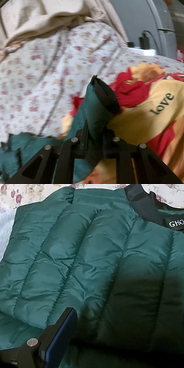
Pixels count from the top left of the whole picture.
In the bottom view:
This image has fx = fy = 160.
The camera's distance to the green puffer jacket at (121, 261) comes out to 0.163 metres.
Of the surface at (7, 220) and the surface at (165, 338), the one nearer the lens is the surface at (165, 338).
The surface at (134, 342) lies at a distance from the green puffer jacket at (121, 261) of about 0.081 metres.
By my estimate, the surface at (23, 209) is 0.218 metres from the camera.
